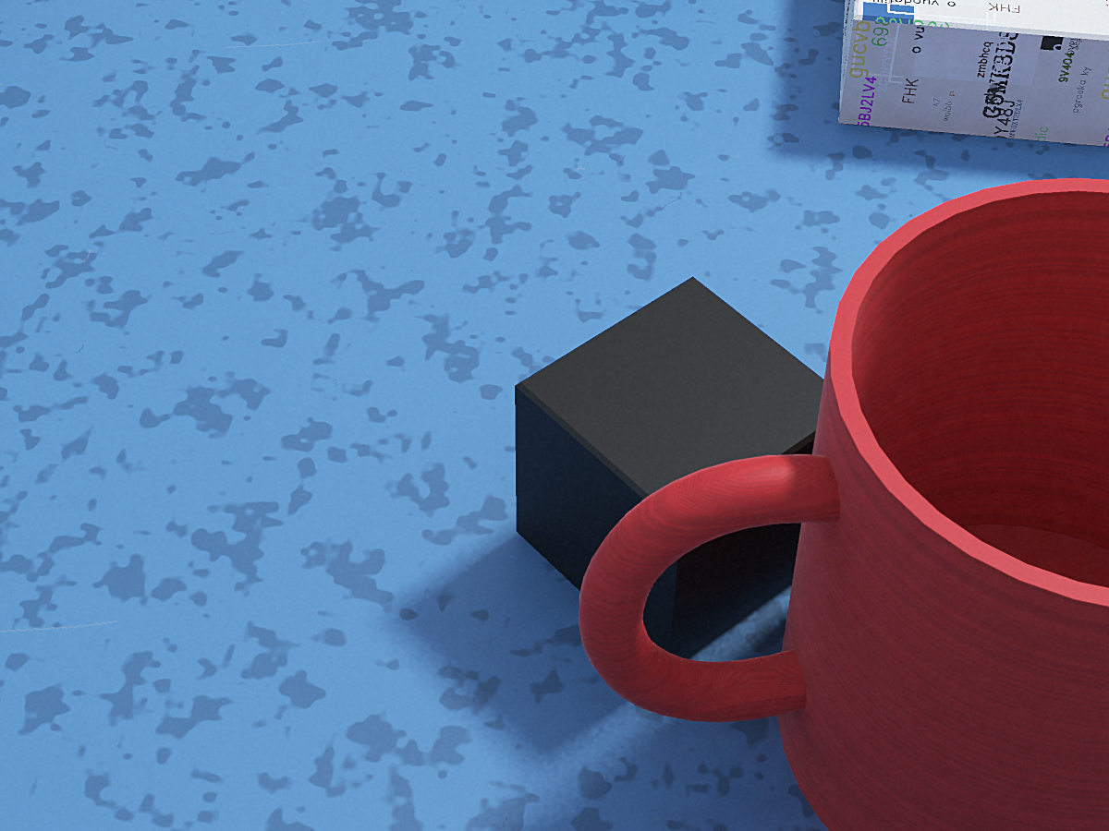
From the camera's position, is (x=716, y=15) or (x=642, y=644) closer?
(x=642, y=644)

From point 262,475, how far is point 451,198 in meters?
0.086

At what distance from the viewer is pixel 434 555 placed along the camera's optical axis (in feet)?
1.239

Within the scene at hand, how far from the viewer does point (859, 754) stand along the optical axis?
1.043 ft

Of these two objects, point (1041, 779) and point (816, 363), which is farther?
point (816, 363)

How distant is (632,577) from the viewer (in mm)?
297

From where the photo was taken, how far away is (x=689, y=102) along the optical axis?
1.527ft

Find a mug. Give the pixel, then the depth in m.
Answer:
(888, 587), 0.288 m

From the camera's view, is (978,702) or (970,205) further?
(970,205)

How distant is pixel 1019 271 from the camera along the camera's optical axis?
329 millimetres

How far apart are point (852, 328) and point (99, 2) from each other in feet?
0.854

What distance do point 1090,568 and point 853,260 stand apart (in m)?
0.092

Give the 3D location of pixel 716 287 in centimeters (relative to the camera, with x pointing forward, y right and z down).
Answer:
(42.5, 3.4, -2.7)

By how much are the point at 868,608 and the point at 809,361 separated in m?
0.123

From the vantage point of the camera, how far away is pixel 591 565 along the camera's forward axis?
0.303 meters

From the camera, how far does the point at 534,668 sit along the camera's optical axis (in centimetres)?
36.1

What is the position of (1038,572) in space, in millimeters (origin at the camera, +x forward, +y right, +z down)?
(267, 63, 21)

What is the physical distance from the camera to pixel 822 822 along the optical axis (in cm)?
34.0
